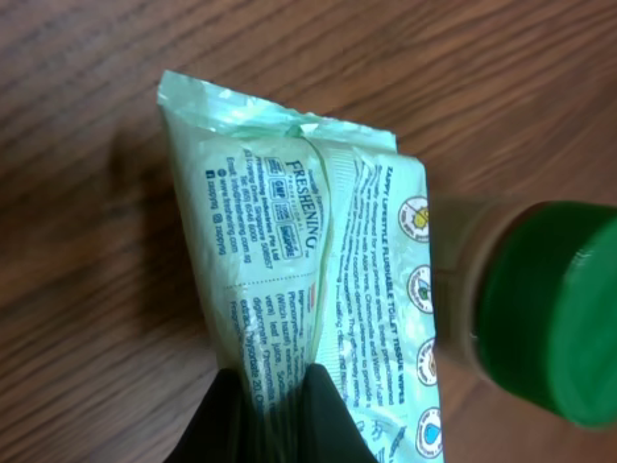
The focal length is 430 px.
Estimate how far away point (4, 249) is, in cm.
12.9
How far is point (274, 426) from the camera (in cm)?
8.0
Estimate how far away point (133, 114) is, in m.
0.138
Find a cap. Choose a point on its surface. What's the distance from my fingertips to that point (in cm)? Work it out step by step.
Where the fingertips would meet: pixel (255, 390), depth ≈ 9.5 cm
Cap: pixel (579, 302), depth ≈ 11.8 cm
Ahead = object depth − fingertip depth = 11.8 − 9.5 = 2.3 cm
Right of the fingertips ≈ 9.0 cm
Down from the fingertips ≈ -1.6 cm
Total distance = √(ahead² + right² + down²) = √(2.3² + 9.0² + (-1.6)²) = 9.4 cm
